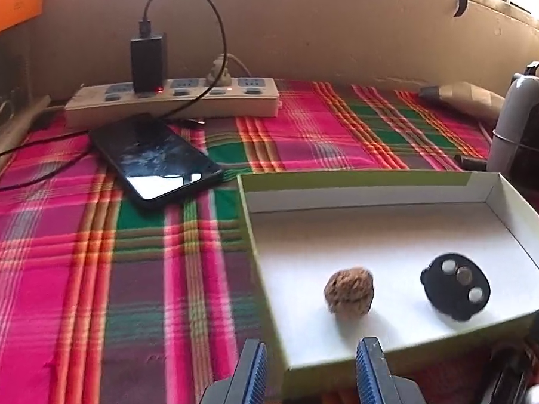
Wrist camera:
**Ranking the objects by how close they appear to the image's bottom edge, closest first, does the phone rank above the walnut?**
No

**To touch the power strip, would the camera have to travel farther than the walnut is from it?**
Yes

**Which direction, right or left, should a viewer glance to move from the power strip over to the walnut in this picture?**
Right

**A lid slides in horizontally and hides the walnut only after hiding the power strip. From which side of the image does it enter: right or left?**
Left

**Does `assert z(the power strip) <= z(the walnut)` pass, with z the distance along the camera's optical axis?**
No

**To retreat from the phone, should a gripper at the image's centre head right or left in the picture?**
Right

